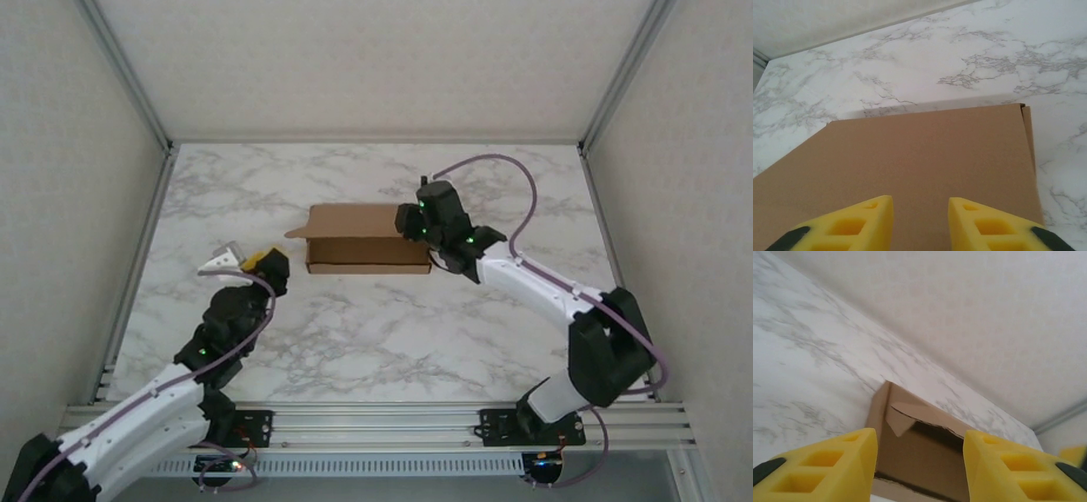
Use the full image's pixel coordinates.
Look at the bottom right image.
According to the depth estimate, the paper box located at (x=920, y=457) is 347 mm from the camera.
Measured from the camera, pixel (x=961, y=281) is 509 mm away.
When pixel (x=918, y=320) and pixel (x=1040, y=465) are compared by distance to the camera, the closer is pixel (x=1040, y=465).
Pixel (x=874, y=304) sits 552 mm from the camera.
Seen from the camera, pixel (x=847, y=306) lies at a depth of 515 mm.
